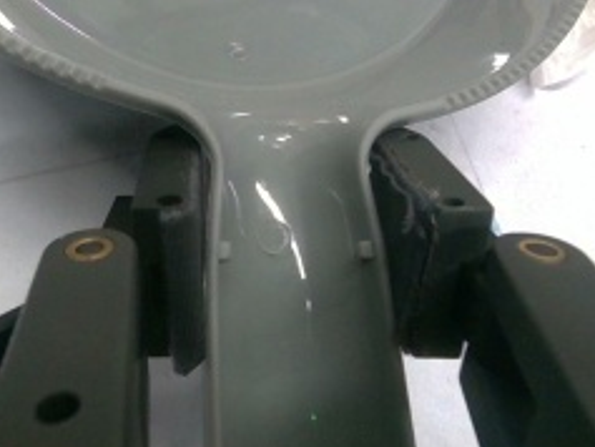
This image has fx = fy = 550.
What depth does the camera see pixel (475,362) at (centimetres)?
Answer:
8.3 cm, roughly.
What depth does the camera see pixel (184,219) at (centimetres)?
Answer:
7.8 cm, roughly.
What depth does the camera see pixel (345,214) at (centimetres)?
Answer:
9.4 cm, roughly.
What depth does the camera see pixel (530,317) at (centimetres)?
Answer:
6.7 cm, roughly.
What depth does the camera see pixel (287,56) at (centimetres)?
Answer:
12.5 cm, roughly.
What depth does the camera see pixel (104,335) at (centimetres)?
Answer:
5.9 cm, roughly.
